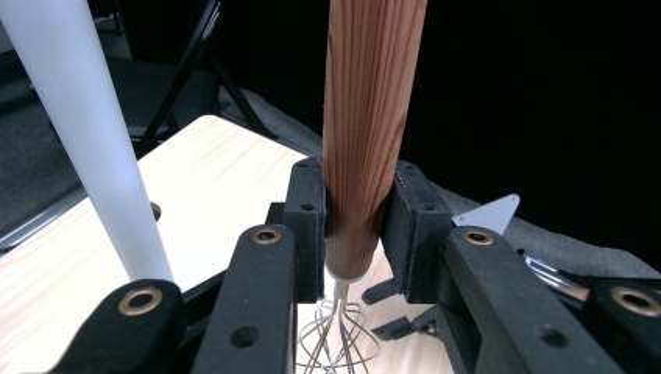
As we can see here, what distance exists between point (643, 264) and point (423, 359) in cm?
150.9

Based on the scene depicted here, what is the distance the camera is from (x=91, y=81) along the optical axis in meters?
0.099

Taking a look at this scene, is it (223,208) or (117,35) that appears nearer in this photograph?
(223,208)

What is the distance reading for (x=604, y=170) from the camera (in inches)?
44.41

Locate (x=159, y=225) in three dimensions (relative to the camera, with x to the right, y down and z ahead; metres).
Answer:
(-0.238, 0.053, 0.470)

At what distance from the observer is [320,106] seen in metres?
1.469

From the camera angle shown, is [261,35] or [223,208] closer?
[223,208]

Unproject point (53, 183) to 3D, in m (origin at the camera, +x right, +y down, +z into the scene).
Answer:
(-1.020, -0.016, 1.238)

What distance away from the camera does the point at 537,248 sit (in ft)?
4.395

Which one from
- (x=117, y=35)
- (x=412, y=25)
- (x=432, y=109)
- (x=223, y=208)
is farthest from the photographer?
(x=117, y=35)

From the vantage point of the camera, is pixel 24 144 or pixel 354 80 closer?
pixel 354 80

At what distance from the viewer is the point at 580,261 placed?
1.333 metres

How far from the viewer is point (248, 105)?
4.951 ft

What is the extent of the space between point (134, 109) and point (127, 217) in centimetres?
94.4

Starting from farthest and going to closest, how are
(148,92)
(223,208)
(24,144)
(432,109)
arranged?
1. (24,144)
2. (432,109)
3. (148,92)
4. (223,208)

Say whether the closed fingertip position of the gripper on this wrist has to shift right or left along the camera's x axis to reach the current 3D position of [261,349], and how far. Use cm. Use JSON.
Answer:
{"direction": "left", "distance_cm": 2.0}

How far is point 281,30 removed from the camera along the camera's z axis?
133.2cm

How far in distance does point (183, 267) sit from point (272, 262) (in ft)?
1.373

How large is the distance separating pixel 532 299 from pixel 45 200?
153.6cm

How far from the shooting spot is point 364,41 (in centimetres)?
6.9

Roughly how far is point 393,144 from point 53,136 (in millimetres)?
1759

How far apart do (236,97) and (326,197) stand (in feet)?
4.860

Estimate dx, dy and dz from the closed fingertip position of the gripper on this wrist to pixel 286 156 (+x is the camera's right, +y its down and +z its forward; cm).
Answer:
(-9.0, -5.7, 50.1)

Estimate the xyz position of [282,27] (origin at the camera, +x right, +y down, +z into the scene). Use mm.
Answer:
(-186, -627, 1320)

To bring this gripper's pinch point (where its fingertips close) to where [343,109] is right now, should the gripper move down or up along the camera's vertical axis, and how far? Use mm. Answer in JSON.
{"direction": "up", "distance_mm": 20}

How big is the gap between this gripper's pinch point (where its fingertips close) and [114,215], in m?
0.096

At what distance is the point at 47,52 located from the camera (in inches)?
3.50
